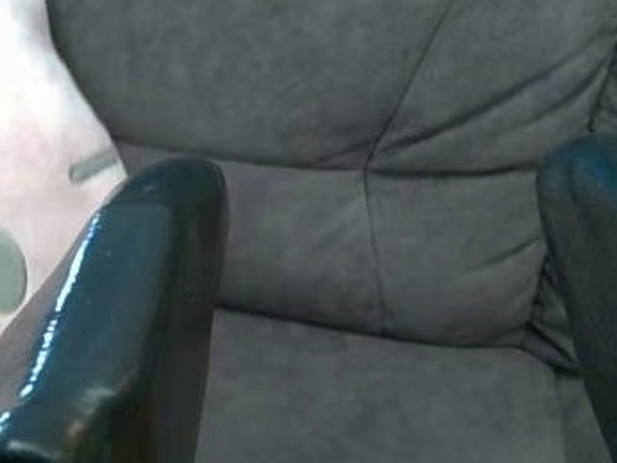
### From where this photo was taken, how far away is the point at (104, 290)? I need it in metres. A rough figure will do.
Roughly 0.06 metres.

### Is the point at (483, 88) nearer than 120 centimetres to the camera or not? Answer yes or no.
yes

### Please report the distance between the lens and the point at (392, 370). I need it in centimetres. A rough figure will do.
52 centimetres or so.

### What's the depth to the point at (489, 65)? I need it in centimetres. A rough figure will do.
48 centimetres, roughly.

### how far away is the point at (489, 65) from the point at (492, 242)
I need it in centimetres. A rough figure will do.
Best guess: 13 centimetres.

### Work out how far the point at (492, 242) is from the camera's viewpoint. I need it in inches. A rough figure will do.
21 inches from the camera.

